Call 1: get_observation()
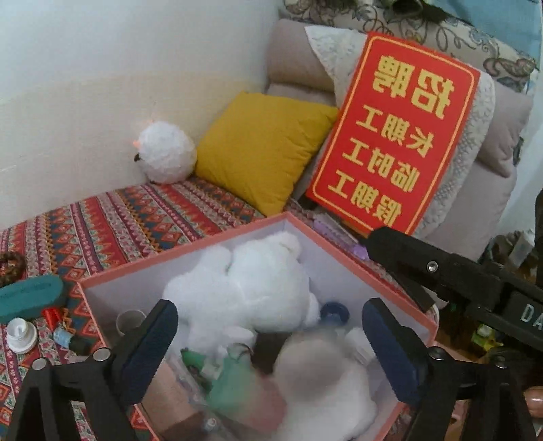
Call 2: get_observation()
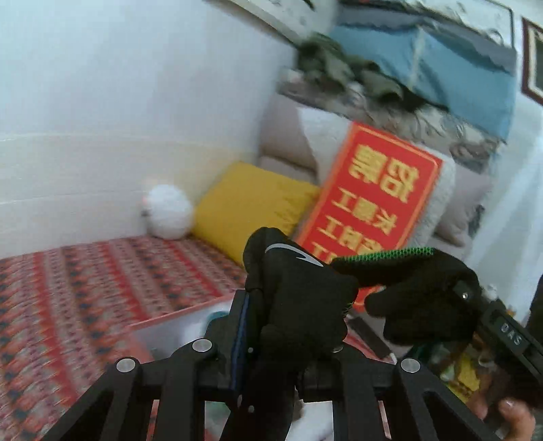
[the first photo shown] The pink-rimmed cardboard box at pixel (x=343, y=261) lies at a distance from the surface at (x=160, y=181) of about 0.545 m.
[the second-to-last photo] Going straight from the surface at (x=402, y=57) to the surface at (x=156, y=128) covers 0.676 m.
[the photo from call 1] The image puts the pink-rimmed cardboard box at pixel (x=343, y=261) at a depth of 0.366 m.
